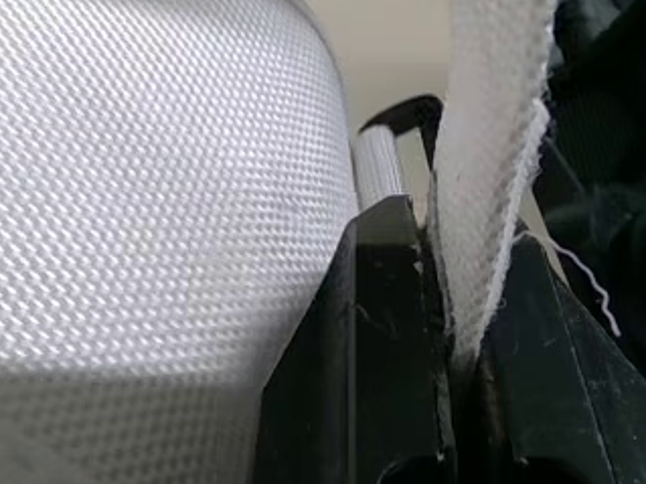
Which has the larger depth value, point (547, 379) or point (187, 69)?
point (187, 69)
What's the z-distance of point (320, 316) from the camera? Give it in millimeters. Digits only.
73
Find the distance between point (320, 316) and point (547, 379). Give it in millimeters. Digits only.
21
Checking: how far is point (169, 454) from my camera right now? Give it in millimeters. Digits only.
74
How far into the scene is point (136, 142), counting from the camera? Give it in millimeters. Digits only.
89
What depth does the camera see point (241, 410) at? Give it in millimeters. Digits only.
79
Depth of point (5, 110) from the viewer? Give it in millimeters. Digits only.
83
